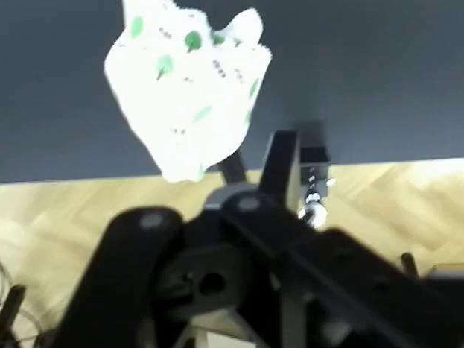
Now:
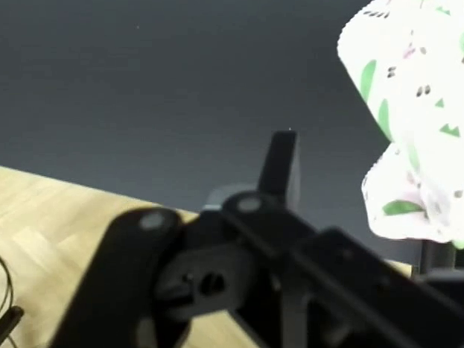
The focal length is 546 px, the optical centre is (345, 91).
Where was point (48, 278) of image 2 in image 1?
[35, 253]
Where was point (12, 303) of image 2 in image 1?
[11, 283]
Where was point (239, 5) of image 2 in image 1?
[71, 17]
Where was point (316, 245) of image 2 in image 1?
on the gripper
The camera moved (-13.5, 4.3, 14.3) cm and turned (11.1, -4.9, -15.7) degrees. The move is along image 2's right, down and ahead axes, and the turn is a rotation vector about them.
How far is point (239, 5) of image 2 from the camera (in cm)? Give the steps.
Same point in image 1: (71, 17)
Lens distortion: small
Corrected for the turn = (71, 17) rotated by (-11.1, 4.9, 15.7) degrees = (145, 61)
Parallax in x = 145 - 239 = -94 px
Pixels from centre = 145 - 345 = -200 px
Depth = (focal length * move right - pixels from centre * move ahead) / parallax = (546 * (-13.5) - (-200) * 14.3) / (-94) = (-7371 - (-2860)) / (-94) = -4511 / (-94) = 48.0 cm
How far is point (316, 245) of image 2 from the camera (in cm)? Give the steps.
Same point in image 1: it moves with the camera, so can't triangulate
Depth by eye: about 9.4 cm
